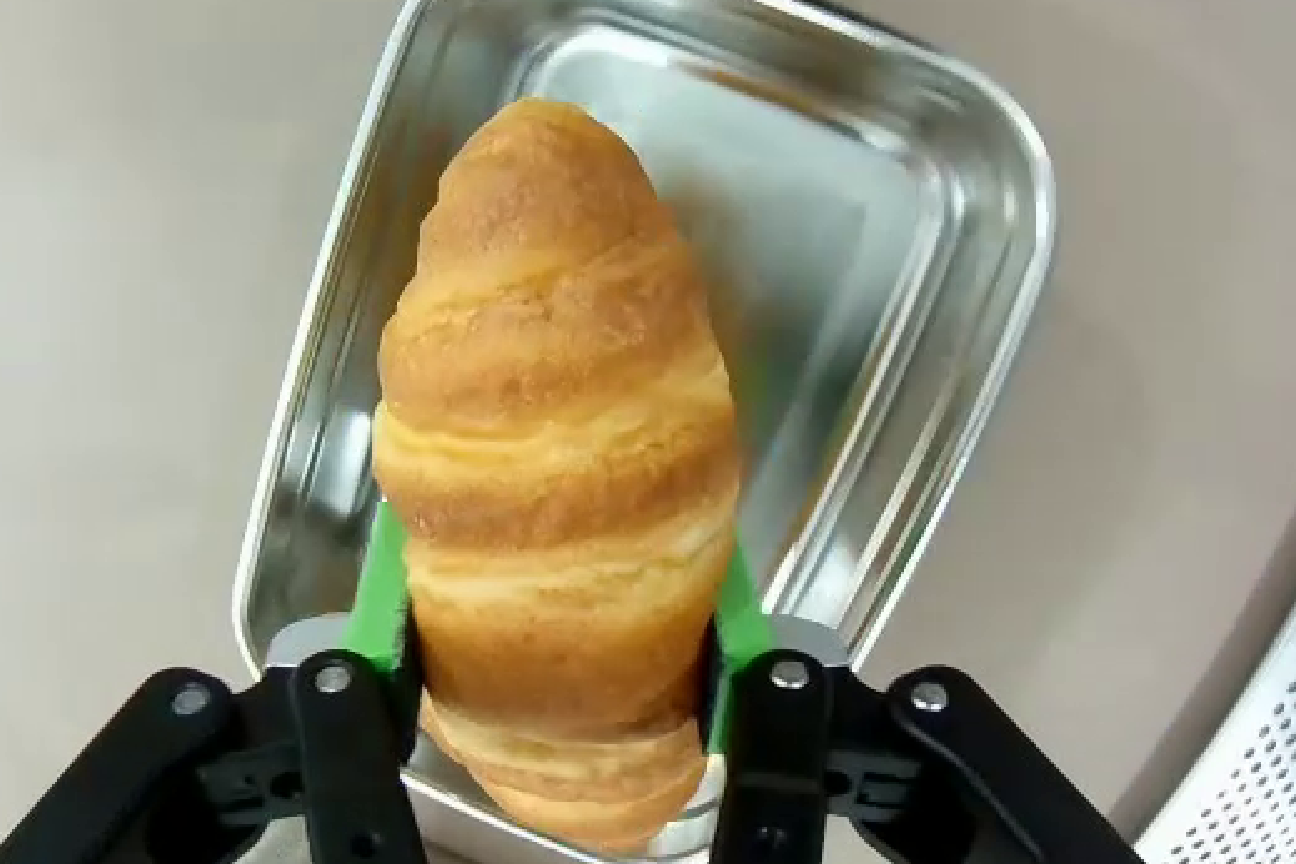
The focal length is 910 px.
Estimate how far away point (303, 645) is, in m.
0.111
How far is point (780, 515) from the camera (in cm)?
21.1
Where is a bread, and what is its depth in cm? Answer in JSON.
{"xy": [550, 433], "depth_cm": 10.8}
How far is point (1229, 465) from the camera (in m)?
0.185
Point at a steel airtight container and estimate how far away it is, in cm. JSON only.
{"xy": [932, 283], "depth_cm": 19.4}
